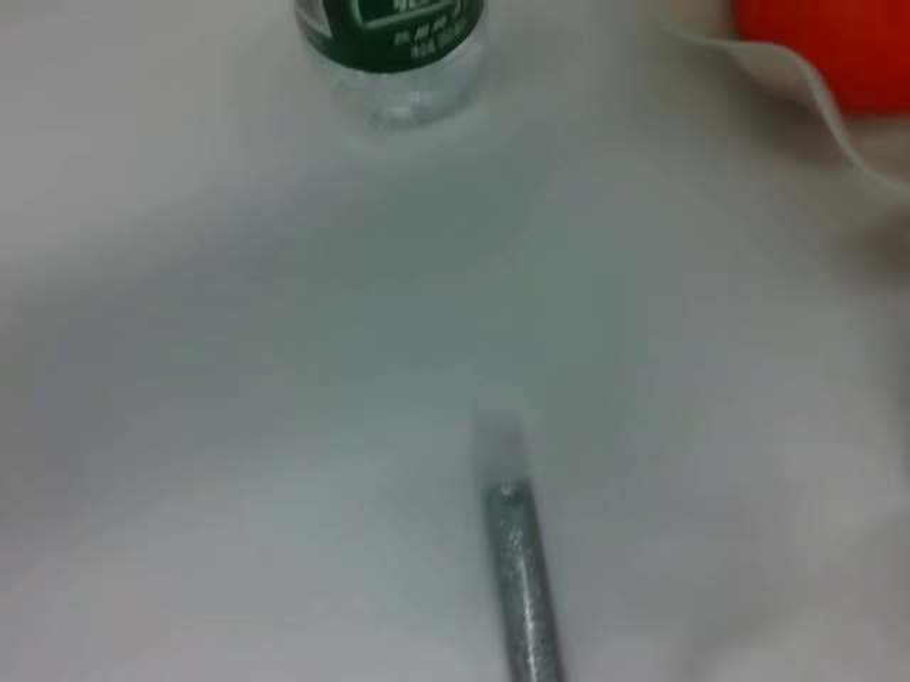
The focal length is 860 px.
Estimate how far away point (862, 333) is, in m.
0.251
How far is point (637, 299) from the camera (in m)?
0.258
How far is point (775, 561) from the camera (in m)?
0.230
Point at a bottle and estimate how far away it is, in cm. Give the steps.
Location: (400, 60)
Endpoints: (316, 63), (482, 63)
Apparent size = 482 - 316 = 166 px
Physical size: about 5.3 cm
Distance from the camera = focal length * physical size / apparent size = 860 * 5.3 / 166 = 27.5 cm
